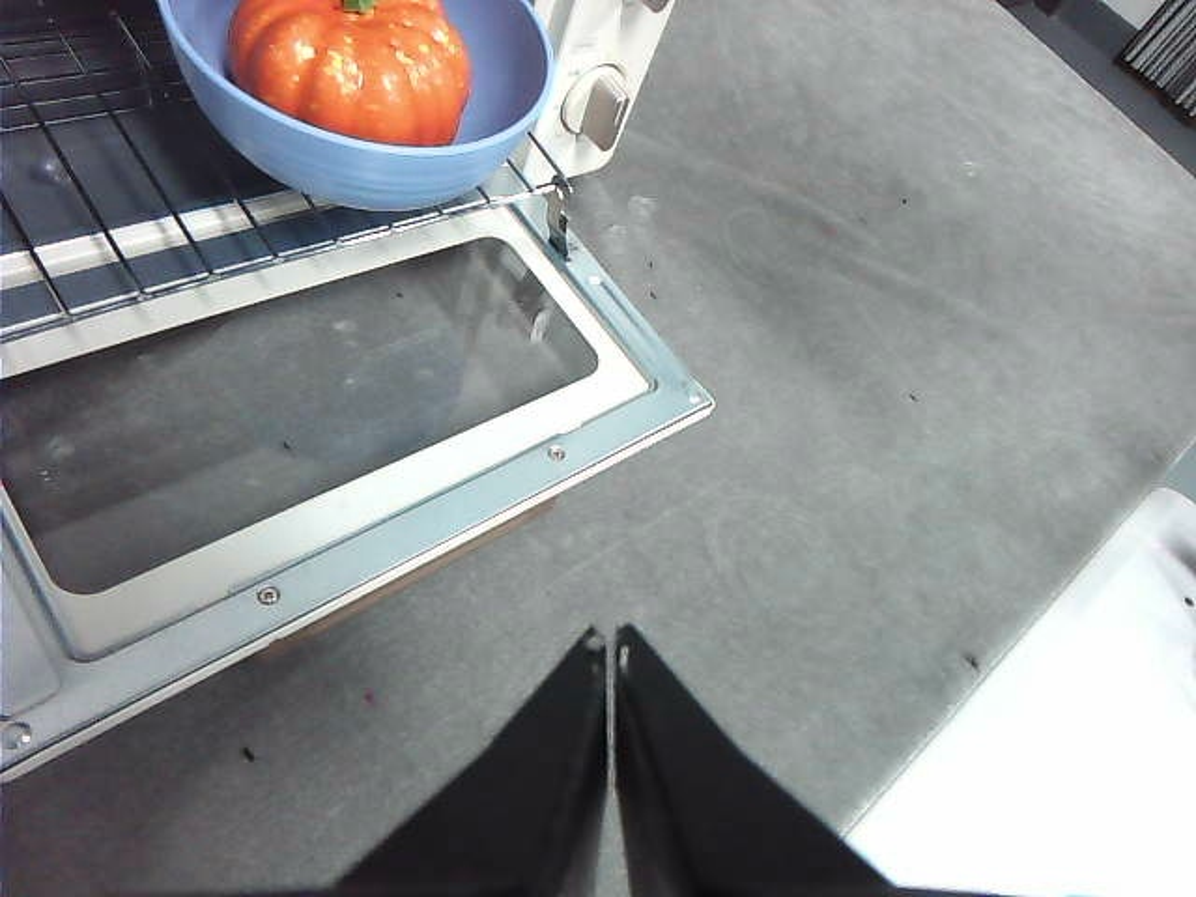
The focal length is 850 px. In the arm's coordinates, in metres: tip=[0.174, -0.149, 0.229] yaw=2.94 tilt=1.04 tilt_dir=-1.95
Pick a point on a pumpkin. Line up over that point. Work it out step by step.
Pumpkin: pixel (352, 64)
Going straight down, the gripper lands: below the image
Offset right in the image: about -0.074 m
Offset up in the image: about 0.234 m
Image right, in the arm's axes = (cos(yaw), sin(yaw)) = (cos(2.94), sin(2.94)) = (-0.980, 0.200)
Image up, in the arm's axes = (-sin(yaw), cos(yaw)) = (-0.200, -0.980)
Move = offset right * image right + offset up * image up = -0.074 * (-0.980, 0.200) + 0.234 * (-0.200, -0.980) = (0.026, -0.244) m
Target = tip + move = (0.174, -0.149) + (0.026, -0.244) = (0.200, -0.393) m
Distance to move = sqrt(0.026^2 + (-0.244)^2) = 0.245 m
Lined up already (within 0.02 m)? 0.245 >= 0.02, so no
